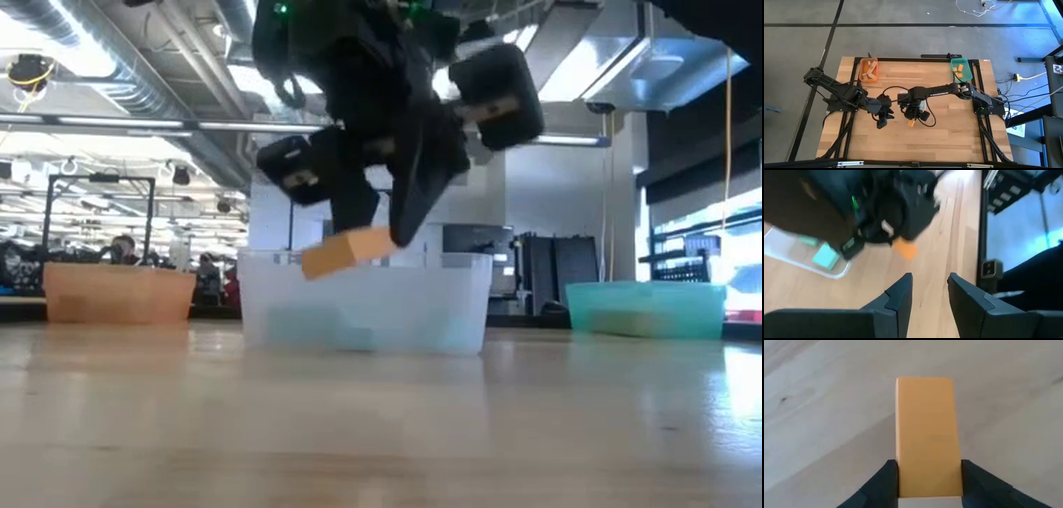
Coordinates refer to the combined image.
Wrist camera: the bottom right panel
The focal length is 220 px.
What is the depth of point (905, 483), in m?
0.096
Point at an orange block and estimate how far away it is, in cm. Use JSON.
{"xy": [925, 430], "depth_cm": 10.4}
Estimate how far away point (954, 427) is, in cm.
10.5
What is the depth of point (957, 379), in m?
0.174
